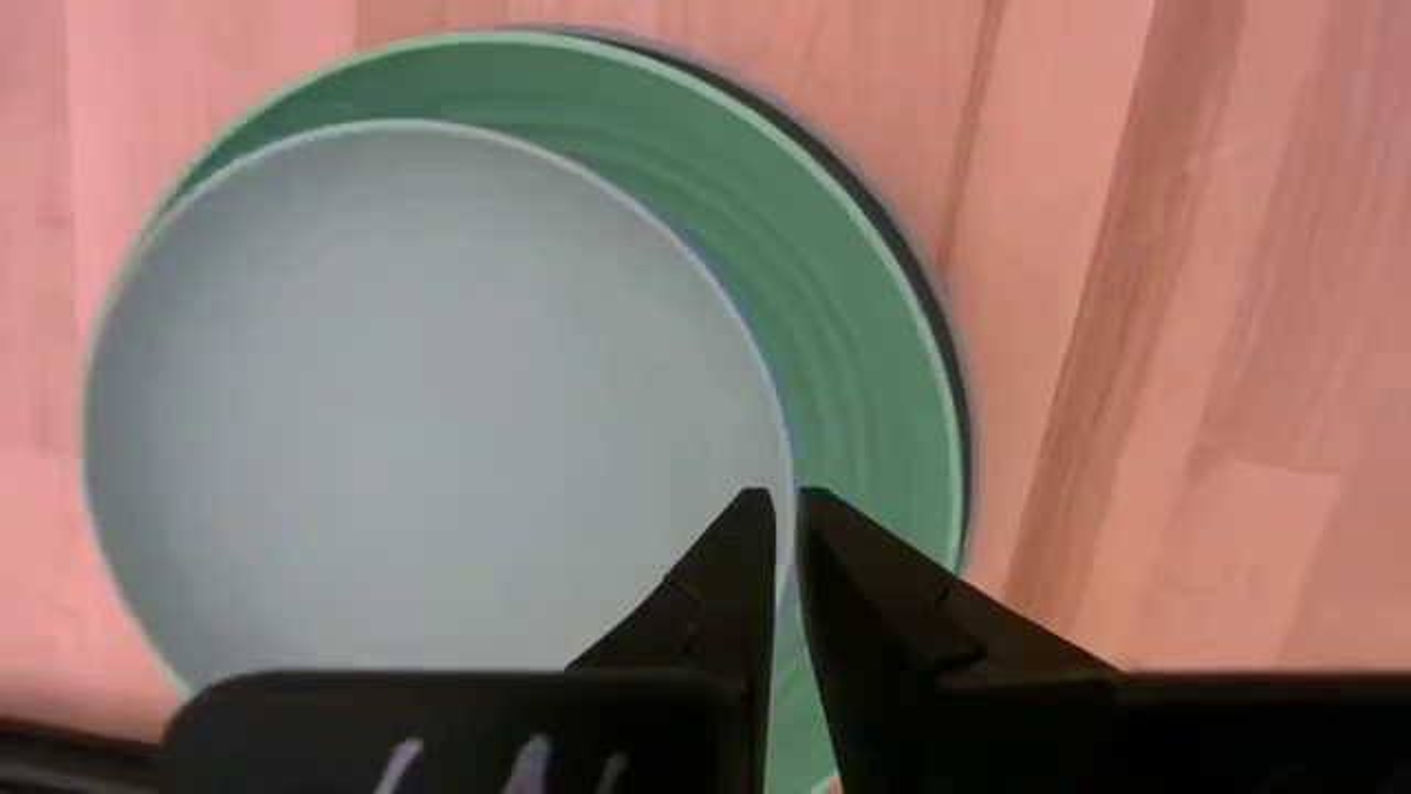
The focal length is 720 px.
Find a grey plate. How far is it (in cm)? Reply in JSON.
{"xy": [433, 417], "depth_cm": 22.6}
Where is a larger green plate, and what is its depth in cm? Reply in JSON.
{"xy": [556, 89], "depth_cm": 19.9}
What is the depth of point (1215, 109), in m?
0.209
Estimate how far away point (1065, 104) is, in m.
0.211
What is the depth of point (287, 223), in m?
0.197
